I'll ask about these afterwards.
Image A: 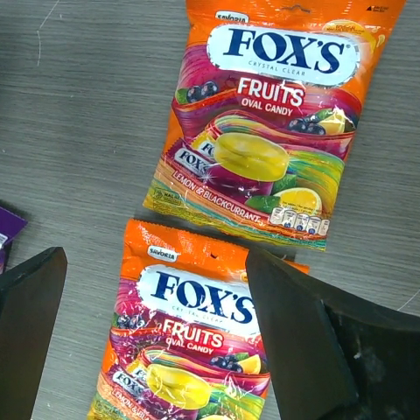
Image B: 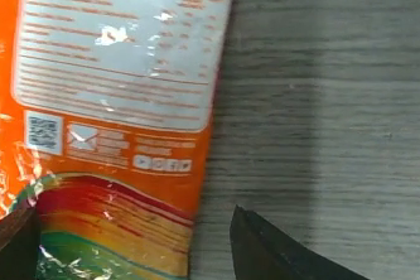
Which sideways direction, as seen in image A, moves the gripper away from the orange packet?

Left

